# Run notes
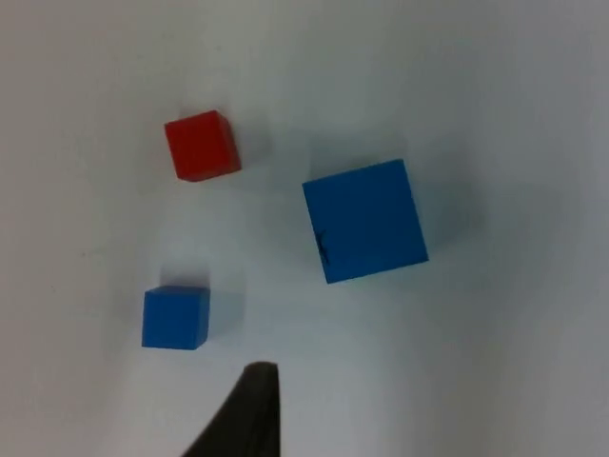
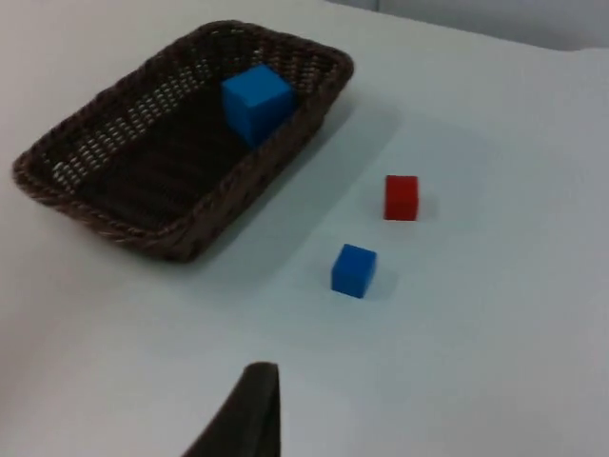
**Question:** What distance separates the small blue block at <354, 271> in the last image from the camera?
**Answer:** about 0.448 metres

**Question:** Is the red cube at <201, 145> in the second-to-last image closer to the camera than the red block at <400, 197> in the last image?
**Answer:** yes

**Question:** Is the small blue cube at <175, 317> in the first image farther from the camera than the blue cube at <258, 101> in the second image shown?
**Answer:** no

